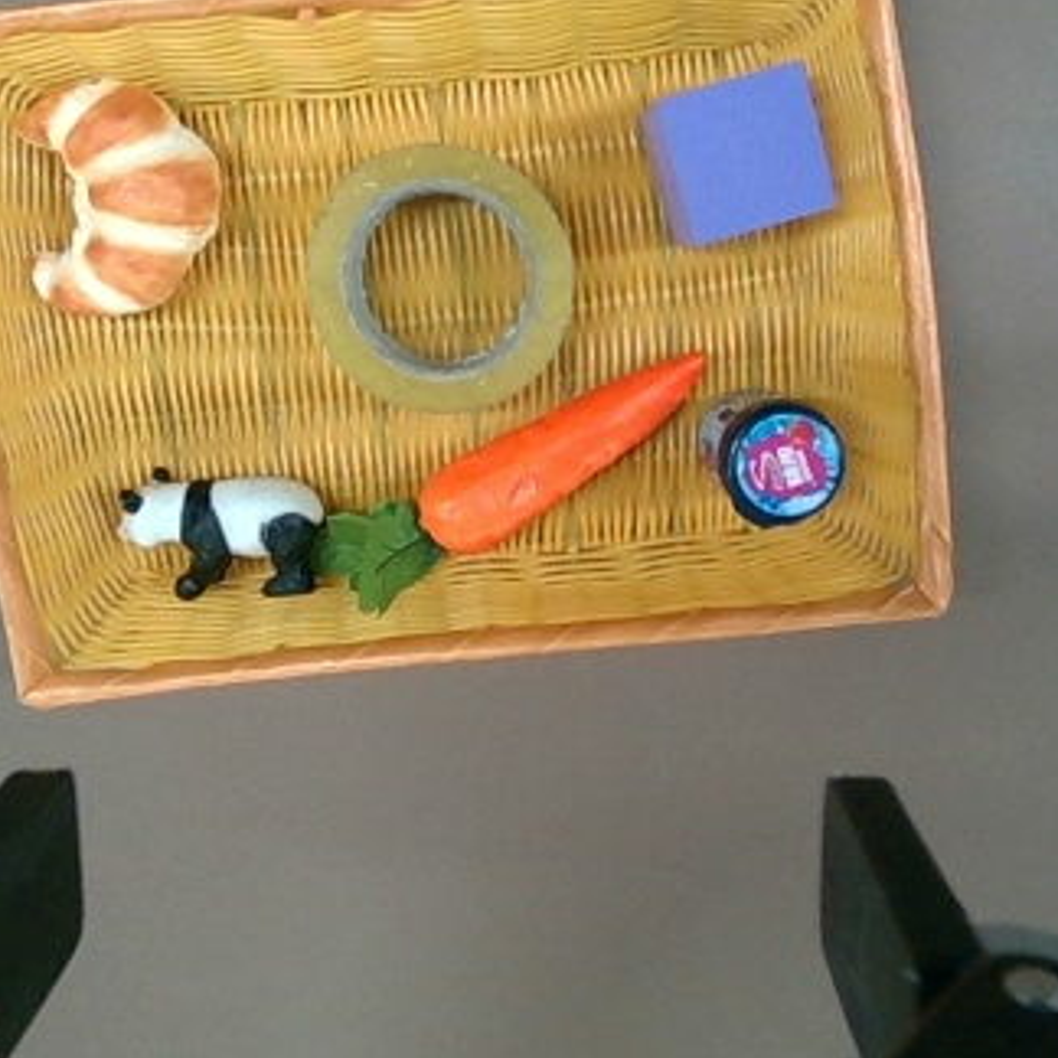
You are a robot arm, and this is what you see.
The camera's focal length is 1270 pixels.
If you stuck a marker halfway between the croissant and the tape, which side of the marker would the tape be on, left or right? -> right
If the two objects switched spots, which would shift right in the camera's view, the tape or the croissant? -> the croissant
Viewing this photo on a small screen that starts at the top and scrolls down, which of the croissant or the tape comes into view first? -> the croissant
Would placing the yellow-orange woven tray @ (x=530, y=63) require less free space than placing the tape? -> no
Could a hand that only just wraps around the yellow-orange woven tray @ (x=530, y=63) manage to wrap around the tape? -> yes
